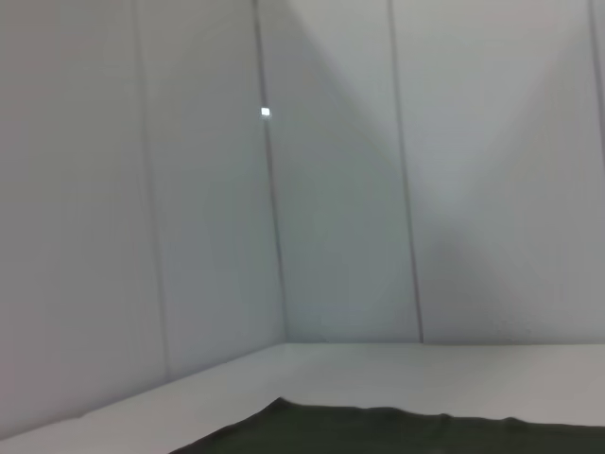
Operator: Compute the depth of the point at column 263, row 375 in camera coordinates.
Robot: About 1.125 m.
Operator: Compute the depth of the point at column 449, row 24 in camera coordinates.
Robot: About 1.167 m.
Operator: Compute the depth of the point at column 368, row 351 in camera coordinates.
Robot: About 1.236 m.
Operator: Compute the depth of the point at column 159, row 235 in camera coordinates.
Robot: About 1.197 m.
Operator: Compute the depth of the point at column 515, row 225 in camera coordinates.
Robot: About 1.103 m.
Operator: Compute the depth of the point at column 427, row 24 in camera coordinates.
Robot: About 1.195 m.
